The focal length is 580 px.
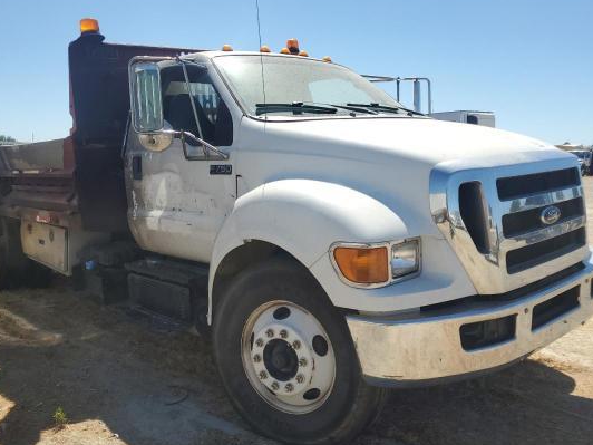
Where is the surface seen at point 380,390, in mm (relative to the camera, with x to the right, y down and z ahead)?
(415, 831, 2895)

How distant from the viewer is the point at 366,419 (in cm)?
292

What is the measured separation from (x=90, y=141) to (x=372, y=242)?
2.91 meters

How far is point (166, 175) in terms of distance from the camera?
4.13 metres

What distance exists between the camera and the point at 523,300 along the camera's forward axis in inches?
112

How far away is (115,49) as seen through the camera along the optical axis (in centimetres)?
482

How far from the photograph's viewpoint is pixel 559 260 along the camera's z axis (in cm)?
324

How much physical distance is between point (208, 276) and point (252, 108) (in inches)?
43.7

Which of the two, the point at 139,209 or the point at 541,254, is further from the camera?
the point at 139,209

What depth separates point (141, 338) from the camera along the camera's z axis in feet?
16.5

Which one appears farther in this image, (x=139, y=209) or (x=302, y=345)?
(x=139, y=209)

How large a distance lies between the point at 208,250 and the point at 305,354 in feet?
3.91

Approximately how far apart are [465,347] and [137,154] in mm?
2862

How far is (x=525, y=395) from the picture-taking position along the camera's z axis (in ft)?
12.6

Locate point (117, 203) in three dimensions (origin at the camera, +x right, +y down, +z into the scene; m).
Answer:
(-1.45, -0.15, 4.68)

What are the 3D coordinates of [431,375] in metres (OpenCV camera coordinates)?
(0.62, 0.70, 2.68)

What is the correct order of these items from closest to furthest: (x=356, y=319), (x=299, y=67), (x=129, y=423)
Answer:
(x=356, y=319) → (x=129, y=423) → (x=299, y=67)

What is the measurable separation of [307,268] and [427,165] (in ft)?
2.53

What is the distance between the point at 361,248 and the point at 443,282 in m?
0.42

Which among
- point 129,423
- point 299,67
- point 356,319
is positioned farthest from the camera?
point 299,67

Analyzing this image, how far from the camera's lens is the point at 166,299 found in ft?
13.6

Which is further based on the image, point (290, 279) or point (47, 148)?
point (47, 148)

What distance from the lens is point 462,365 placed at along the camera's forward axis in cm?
269
